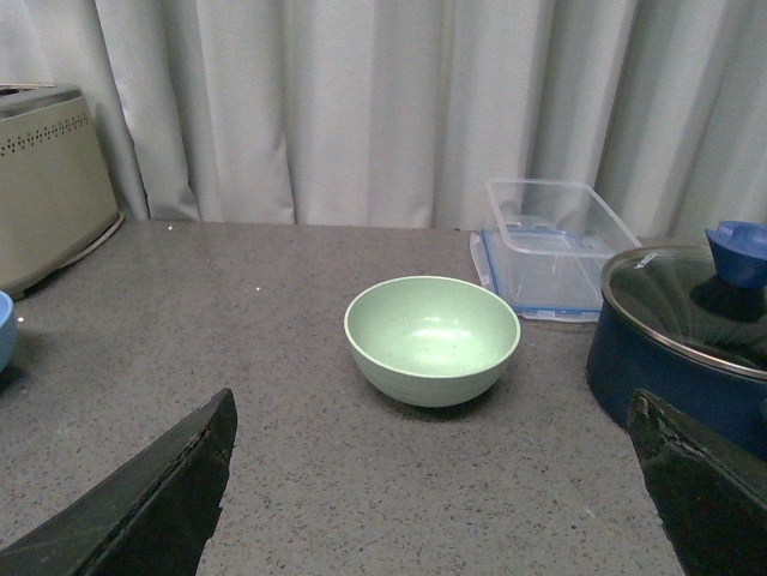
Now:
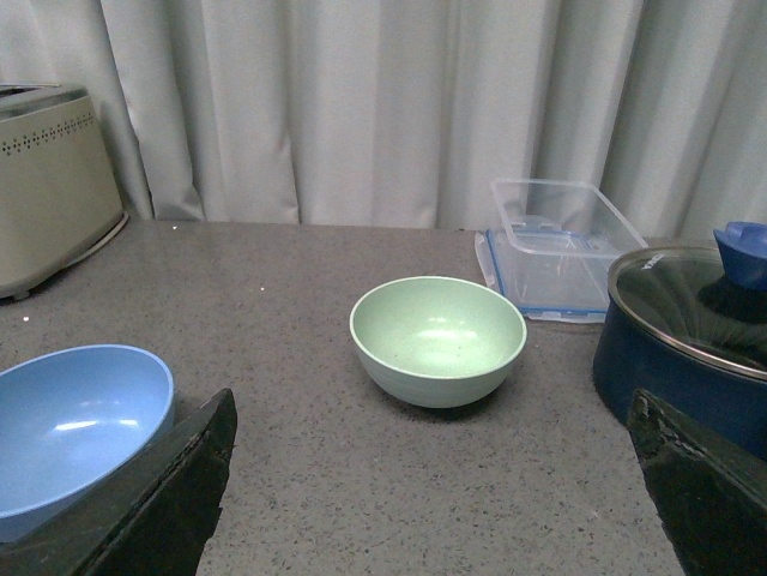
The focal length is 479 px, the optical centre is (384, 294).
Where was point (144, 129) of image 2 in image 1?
[139, 129]
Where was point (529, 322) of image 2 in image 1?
[523, 321]
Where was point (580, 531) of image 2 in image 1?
[573, 528]
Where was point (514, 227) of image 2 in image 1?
[509, 227]
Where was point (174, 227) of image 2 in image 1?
[169, 227]
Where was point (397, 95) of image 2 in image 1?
[392, 95]
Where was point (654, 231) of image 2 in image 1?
[648, 230]
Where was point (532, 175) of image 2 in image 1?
[527, 175]
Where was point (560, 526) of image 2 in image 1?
[553, 523]
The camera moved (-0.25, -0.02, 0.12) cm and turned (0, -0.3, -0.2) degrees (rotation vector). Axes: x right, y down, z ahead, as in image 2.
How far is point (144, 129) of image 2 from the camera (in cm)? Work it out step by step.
Match in image 1: (139, 129)
Lens distortion: small
With the camera's turn undone = (139, 129) rotated by (0, 0.3, 0.2) degrees = (143, 129)
Parallax in x = 143 - 144 = -1 px, too small to triangulate
Depth ≈ 59.7 cm
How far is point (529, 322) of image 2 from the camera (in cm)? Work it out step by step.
Match in image 1: (523, 321)
Lens distortion: small
With the camera's turn undone = (523, 321) rotated by (0, 0.3, 0.2) degrees = (526, 322)
Parallax in x = 526 - 529 = -3 px, too small to triangulate
Depth ≈ 47.0 cm
